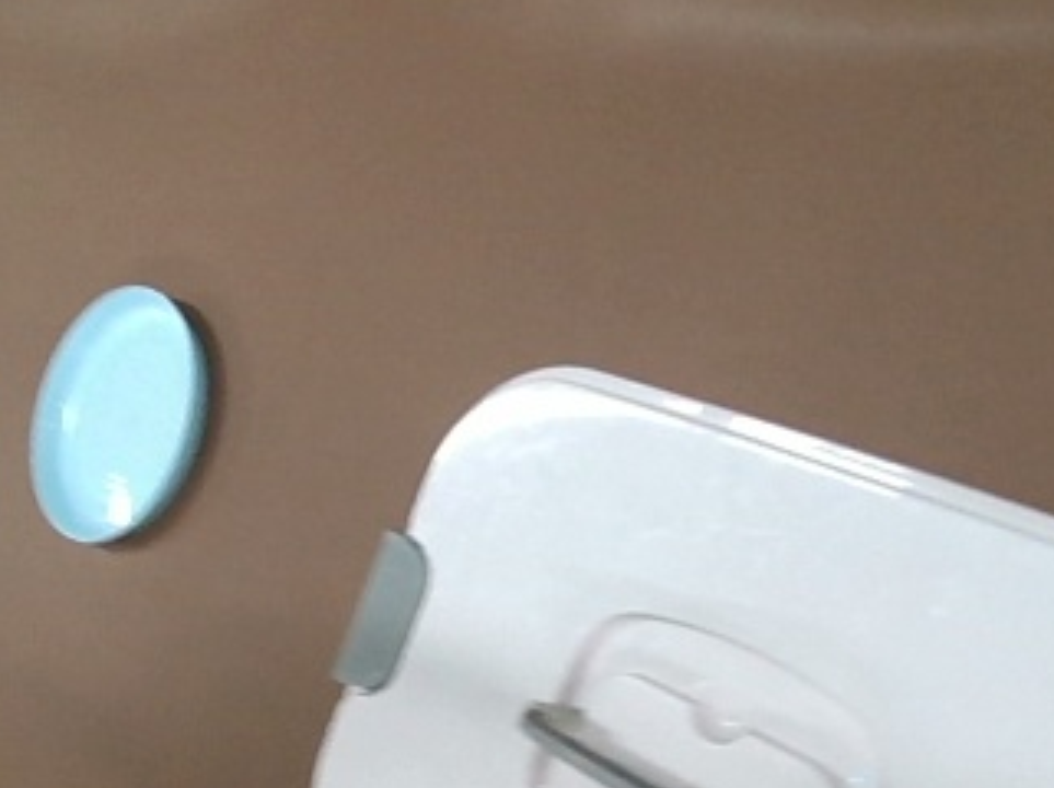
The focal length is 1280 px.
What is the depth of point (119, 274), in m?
0.95
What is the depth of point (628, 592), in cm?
44.4
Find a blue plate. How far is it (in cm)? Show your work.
Location: (123, 392)
Opposite edges: (89, 543), (152, 291)
Size in pixels = √((152 - 89)² + (543 - 291)²) = 260 px
Physical size ≈ 18.2 cm
Distance from the camera = focal length · physical size / size in pixels = 1280 · 18.2 / 260 = 89.6 cm
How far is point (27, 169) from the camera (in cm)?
106.0
